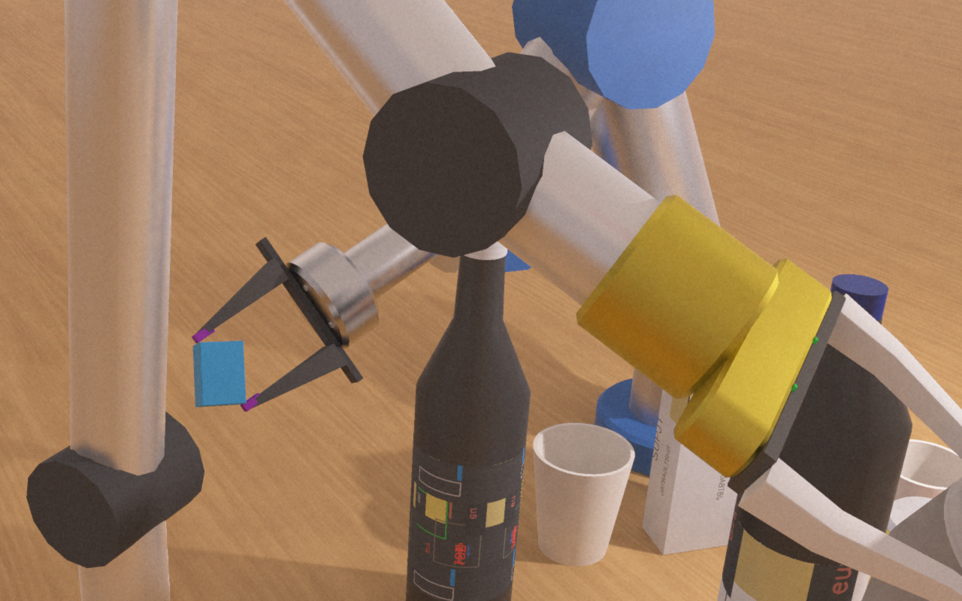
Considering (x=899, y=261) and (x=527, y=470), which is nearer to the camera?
(x=527, y=470)

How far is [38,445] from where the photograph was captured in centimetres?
98.5

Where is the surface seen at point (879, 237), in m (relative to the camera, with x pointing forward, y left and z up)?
(1.639, -0.583, 0.092)

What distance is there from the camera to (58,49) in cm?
241.0

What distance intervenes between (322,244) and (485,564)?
27.5 cm

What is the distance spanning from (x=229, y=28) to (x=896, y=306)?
1.887 meters

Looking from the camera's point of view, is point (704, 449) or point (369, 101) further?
point (369, 101)

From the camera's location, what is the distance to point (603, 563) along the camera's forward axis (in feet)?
2.897

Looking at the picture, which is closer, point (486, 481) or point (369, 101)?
point (369, 101)

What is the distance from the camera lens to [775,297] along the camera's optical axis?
0.449 metres

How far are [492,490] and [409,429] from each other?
12.91 inches

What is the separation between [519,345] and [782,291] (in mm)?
783

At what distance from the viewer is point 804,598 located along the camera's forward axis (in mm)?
651

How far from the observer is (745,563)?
669 millimetres

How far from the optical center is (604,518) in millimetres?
858

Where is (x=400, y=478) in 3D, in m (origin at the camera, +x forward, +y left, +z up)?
(0.975, 0.070, -0.154)

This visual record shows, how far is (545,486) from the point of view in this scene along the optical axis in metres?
0.854
